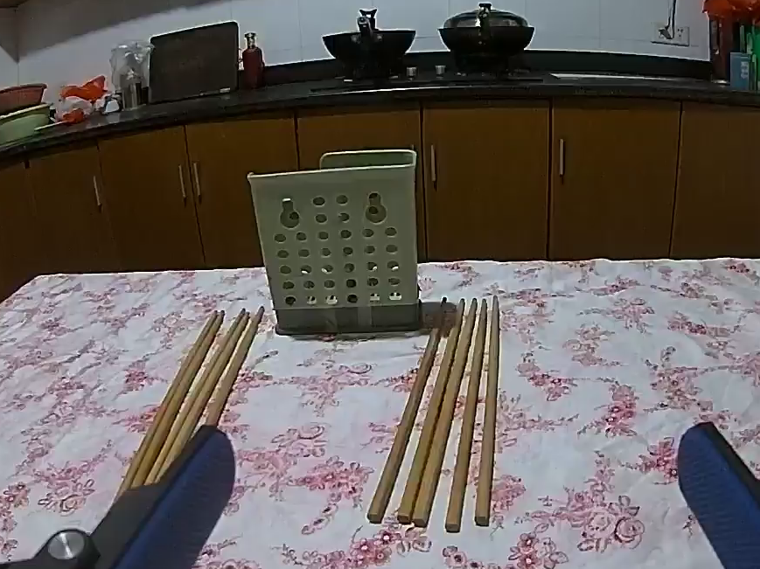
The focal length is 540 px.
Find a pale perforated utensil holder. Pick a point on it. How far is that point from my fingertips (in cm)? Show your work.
Where the fingertips would meet: at (461, 431), depth ≈ 12.9 cm
Pale perforated utensil holder: at (337, 231), depth ≈ 42.1 cm
Forward = object depth - fingertip depth = 42.1 - 12.9 = 29.2 cm
Right of the fingertips ≈ -9.7 cm
Down from the fingertips ≈ -7.8 cm
Straight-line distance = sqrt(forward^2 + right^2 + down^2) = sqrt(29.2^2 + (-9.7)^2 + (-7.8)^2) = 31.7 cm
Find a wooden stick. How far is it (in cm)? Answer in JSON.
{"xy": [472, 389], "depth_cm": 37.7}
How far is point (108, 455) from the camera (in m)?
0.297
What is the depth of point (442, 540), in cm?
25.4
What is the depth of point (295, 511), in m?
0.270
